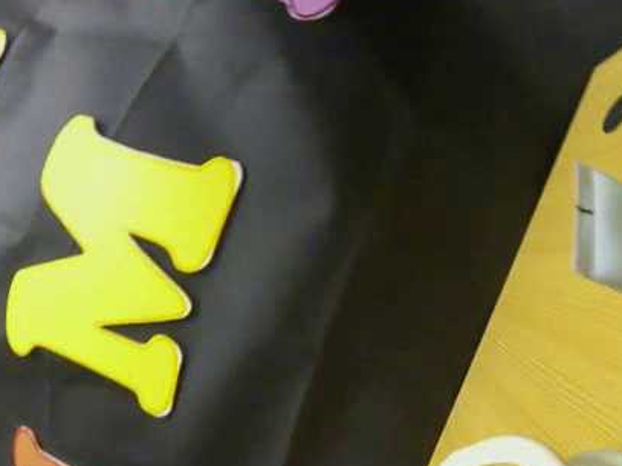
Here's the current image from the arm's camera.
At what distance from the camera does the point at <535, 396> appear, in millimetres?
About 344 millimetres
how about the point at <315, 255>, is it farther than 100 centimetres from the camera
No
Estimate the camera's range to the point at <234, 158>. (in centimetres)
About 53.7 centimetres
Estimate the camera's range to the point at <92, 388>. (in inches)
About 22.2 inches
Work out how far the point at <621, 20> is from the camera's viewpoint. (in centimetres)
About 46.9 centimetres
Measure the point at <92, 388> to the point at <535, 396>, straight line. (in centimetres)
About 53.4 centimetres
